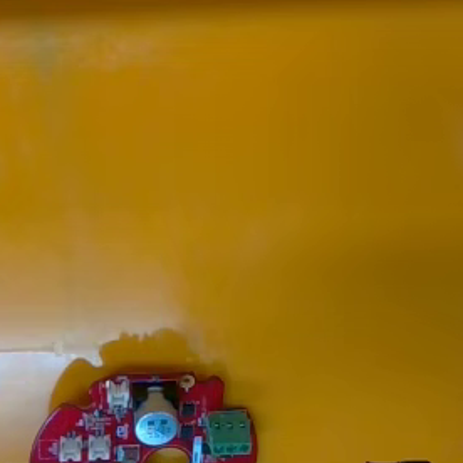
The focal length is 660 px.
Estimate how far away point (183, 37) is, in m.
0.211
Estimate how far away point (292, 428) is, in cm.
26.9
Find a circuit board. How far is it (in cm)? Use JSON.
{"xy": [113, 455], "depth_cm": 25.8}
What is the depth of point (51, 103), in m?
0.219
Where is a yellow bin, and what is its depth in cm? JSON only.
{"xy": [400, 135], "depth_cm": 22.3}
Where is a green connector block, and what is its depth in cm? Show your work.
Position in the image: (230, 433)
Edge pixels: (228, 411), (228, 457)
Apparent size = 457 - 411 = 46 px
Real size ~ 1.8 cm
Depth = focal length * real size / apparent size = 660 * 1.8 / 46 = 25.8 cm
